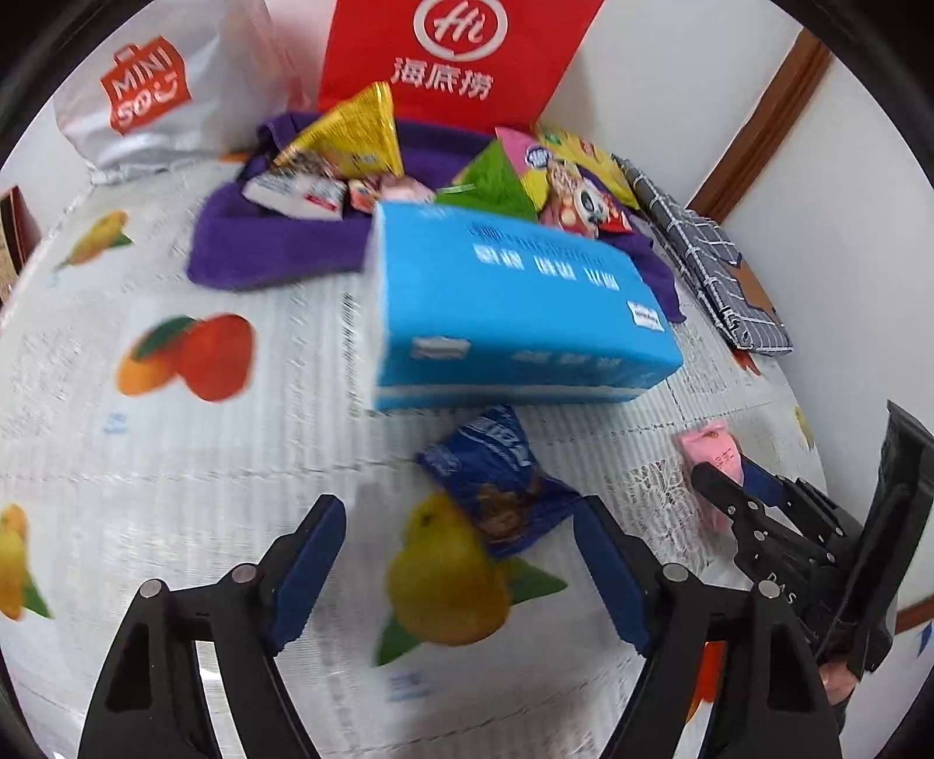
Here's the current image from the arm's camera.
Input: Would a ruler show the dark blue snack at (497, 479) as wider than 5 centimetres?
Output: No
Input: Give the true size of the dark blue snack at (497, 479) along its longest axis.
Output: It comes to about 5.9 centimetres.
